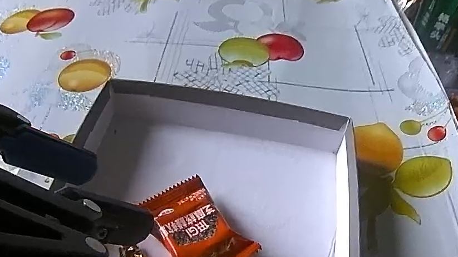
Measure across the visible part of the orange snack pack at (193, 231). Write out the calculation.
True span ≈ 4.2 cm
Endpoints: (170, 252), (218, 209)
Span in the image = √((218 - 170)² + (252 - 209)²) = 64 px
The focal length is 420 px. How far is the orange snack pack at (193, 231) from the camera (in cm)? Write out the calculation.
Depth = focal length × true span / span in the image = 420 × 4.2 / 64 = 27.6 cm
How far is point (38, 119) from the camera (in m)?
0.34
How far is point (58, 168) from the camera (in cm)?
17.5
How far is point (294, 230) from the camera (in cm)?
28.8
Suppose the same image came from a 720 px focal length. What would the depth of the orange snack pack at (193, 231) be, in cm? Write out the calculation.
Depth = focal length × true span / span in the image = 720 × 4.2 / 64 = 47.2 cm
